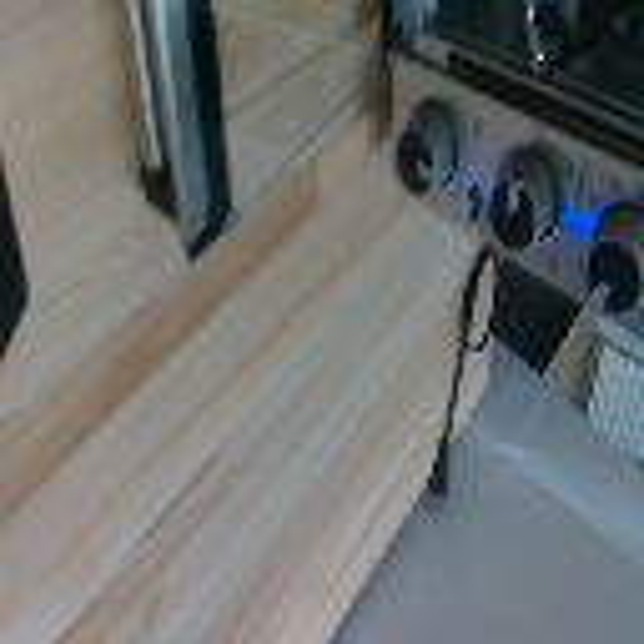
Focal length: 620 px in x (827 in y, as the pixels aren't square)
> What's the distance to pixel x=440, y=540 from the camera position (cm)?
71.4 centimetres.
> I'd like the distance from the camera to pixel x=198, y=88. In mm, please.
275 millimetres.
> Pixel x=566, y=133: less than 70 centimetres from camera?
Yes.
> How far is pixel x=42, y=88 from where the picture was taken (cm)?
26.5 centimetres.
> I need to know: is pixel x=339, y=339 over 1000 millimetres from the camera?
No.
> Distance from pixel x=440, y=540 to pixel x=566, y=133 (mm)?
466 millimetres.
